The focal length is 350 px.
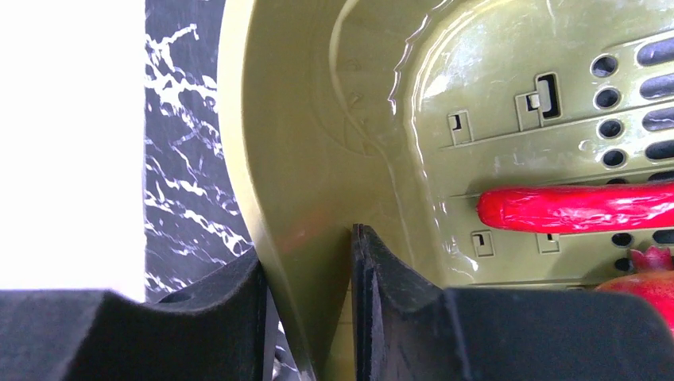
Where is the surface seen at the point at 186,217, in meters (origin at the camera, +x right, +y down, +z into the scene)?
(-0.166, 0.025, 0.377)

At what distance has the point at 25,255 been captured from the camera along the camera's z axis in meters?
0.332

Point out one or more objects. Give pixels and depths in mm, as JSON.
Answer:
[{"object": "red round fruit", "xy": [652, 281], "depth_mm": 168}, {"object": "red chili", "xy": [572, 208], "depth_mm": 170}]

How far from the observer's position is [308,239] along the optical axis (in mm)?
121

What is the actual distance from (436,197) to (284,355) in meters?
0.266

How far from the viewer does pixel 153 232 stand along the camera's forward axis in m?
0.411

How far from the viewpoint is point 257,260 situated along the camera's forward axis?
0.103 meters

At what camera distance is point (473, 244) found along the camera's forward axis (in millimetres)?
217

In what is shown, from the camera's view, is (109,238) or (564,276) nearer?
(564,276)

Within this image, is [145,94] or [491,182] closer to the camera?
[491,182]

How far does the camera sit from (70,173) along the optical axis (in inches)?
13.13

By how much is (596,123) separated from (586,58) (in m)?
0.034

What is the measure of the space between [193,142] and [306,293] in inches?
10.64

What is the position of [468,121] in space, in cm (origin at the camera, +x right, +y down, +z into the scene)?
(7.8, -4.3, 20.3)

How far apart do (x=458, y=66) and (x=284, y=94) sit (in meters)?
0.126

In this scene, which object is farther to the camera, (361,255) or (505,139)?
(505,139)

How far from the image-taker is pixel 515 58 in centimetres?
18.6

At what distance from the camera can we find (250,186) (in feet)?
0.334
